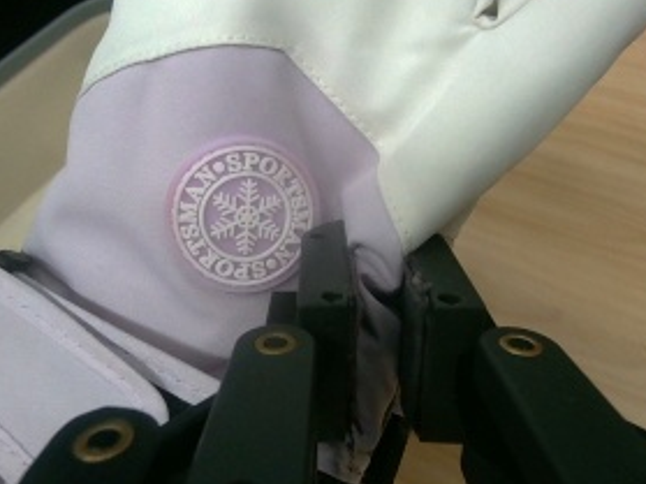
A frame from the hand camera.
<question>Would you say pixel (191, 265) is behind pixel (635, 255), depth-wise, from the camera's view? Answer yes or no.</question>
<answer>No</answer>
<question>Would you say pixel (536, 211) is behind pixel (172, 286), depth-wise, from the camera's view? Answer yes or no.</question>
<answer>Yes</answer>
<question>How far off is pixel (531, 114) from whoever took this picture in metres?</question>
<answer>I'd say 0.092 meters.</answer>
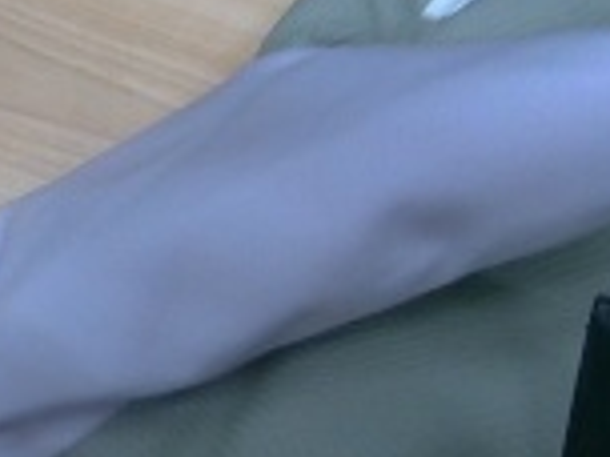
<question>Would you say pixel (286, 394) is behind pixel (567, 202), depth-wise, from the camera's view? Answer yes or no.</question>
<answer>Yes</answer>
<question>Would you say pixel (371, 2) is behind pixel (387, 450), depth-wise, from the camera's view? Answer yes or no.</question>
<answer>Yes</answer>
<question>How far off is pixel (186, 302) from whoever took this picture in metres?</question>
<answer>I'd say 0.121 meters.</answer>
